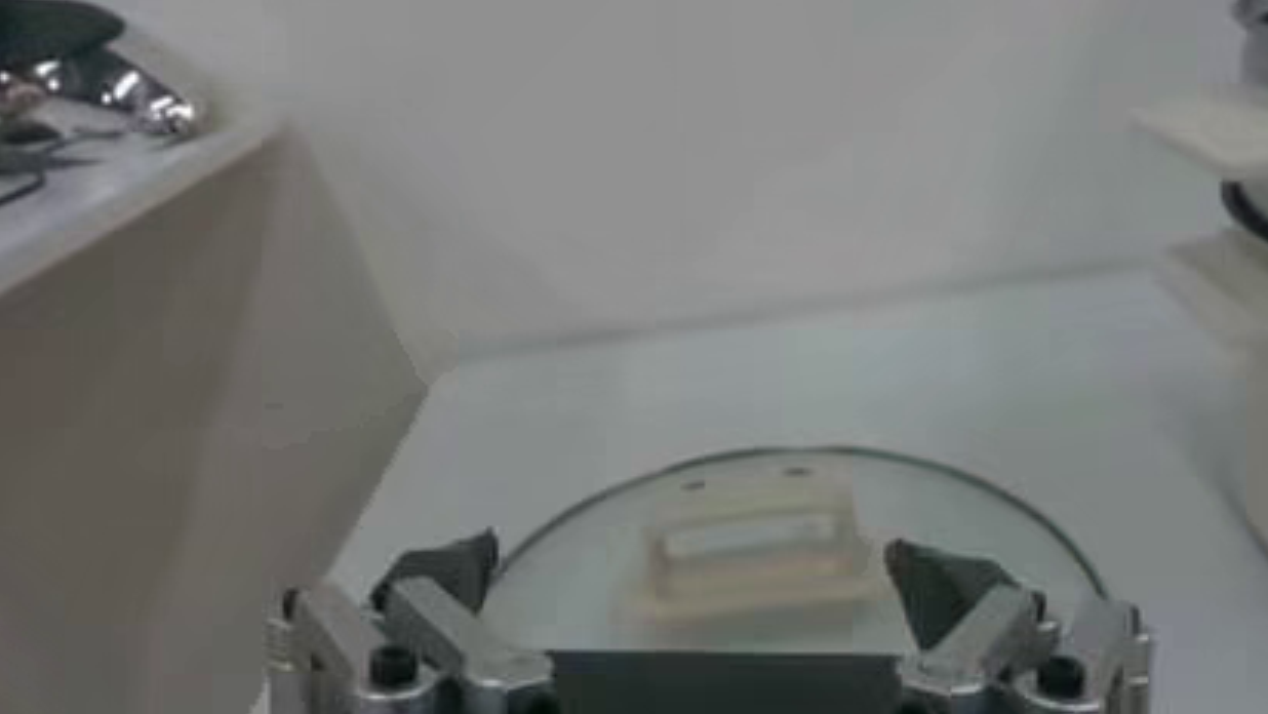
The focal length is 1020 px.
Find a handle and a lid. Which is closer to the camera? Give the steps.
Handle: at (1254, 133), depth ≈ 32.4 cm
Lid: at (712, 558), depth ≈ 41.6 cm
Comparison: 32.4 < 41.6
Closer to the camera: handle
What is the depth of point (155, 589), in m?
0.870
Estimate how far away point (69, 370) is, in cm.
79.5
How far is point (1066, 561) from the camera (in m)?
0.440
